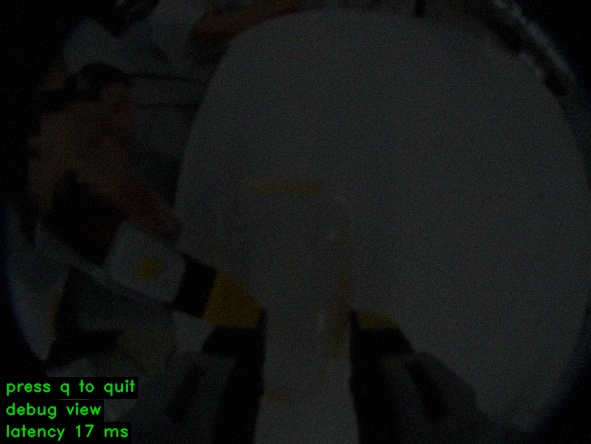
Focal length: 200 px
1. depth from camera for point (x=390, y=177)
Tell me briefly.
Depth: 19.1 centimetres.
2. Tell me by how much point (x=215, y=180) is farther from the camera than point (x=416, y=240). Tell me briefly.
5.8 centimetres farther.
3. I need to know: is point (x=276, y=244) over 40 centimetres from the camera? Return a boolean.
false
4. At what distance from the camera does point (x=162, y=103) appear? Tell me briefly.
22.9 centimetres from the camera.
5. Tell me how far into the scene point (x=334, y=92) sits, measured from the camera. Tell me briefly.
Estimated at 21.6 centimetres.
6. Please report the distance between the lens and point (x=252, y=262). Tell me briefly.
It's 21.1 centimetres away.
